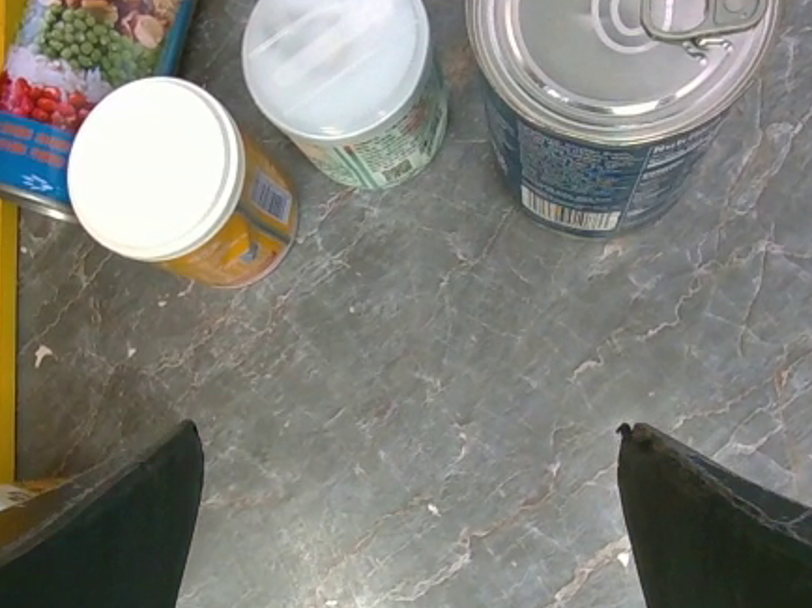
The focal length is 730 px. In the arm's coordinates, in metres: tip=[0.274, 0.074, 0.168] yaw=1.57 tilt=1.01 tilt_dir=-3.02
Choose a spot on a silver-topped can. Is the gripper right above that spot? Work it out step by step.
Silver-topped can: at (625, 57)
Where the gripper would land: (482, 447)
Offset right in the image ~ 0.051 m
Offset up in the image ~ 0.106 m
Image right, in the arm's axes = (cos(yaw), sin(yaw)) = (cos(1.57), sin(1.57)) = (0.001, 1.000)
Image up, in the arm's axes = (-sin(yaw), cos(yaw)) = (-1.000, 0.001)
Move = offset right * image right + offset up * image up = 0.051 * (0.001, 1.000) + 0.106 * (-1.000, 0.001) = (-0.106, 0.051) m
New position = tip + move = (0.274, 0.074) + (-0.106, 0.051) = (0.168, 0.125) m
Distance to move = sqrt((-0.106)**2 + 0.051**2) = 0.118 m
Lined up (within 0.02 m)? 0.118 >= 0.02, so no
